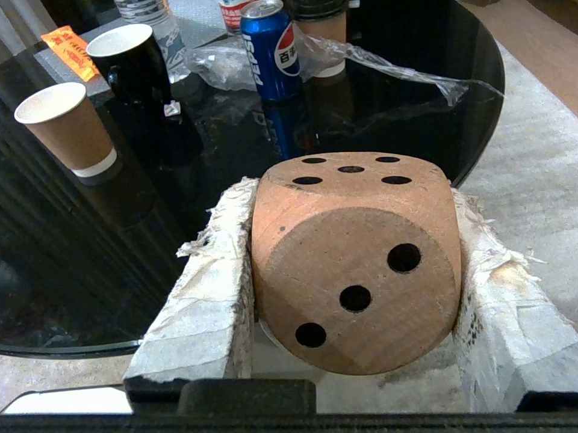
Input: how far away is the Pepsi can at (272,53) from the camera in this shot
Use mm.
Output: 499 millimeters.
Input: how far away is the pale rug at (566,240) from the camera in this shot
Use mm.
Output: 789 millimeters.
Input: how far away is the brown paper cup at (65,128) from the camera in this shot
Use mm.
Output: 458 millimeters.
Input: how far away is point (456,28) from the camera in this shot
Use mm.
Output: 590 millimeters.
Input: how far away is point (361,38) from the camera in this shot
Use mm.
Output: 621 millimeters.
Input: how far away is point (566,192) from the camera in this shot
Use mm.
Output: 870 millimeters.
